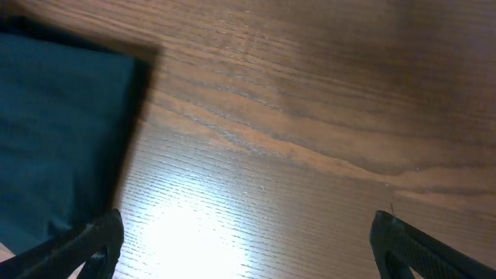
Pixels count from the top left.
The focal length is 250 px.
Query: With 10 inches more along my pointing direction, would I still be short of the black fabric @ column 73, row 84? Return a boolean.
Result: False
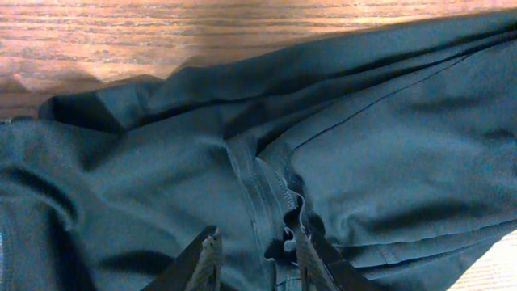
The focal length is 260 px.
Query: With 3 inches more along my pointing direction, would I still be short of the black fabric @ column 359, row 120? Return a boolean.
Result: True
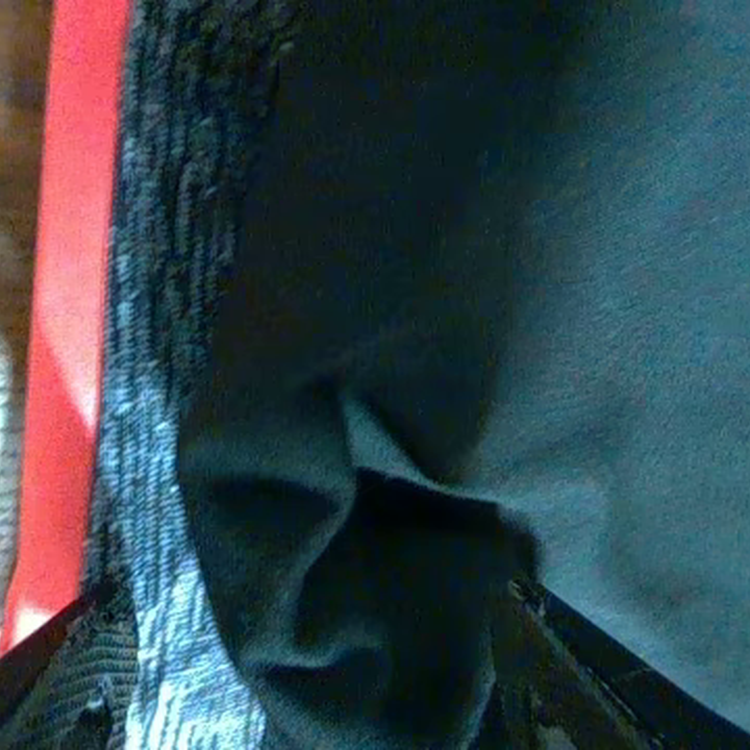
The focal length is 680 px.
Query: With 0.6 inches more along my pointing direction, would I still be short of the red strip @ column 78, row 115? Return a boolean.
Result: True
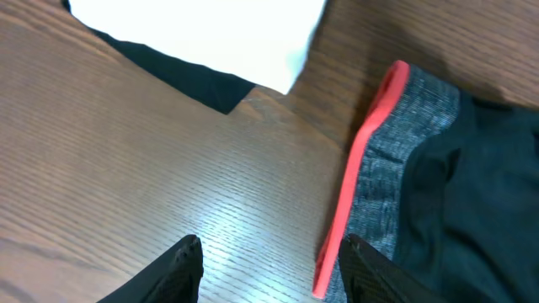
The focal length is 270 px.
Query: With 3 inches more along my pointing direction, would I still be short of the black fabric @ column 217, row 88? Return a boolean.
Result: True
